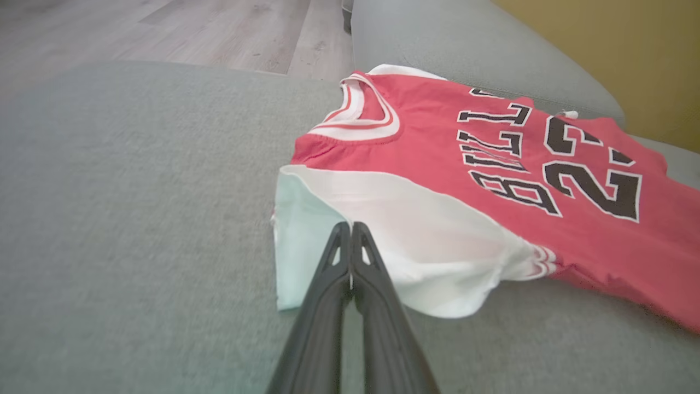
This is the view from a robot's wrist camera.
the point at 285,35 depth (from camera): 132 cm.
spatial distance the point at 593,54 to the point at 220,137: 99 cm.
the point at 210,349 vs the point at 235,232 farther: The point at 235,232.
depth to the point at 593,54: 70 cm.
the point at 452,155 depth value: 23 cm.
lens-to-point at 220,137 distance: 21 cm.
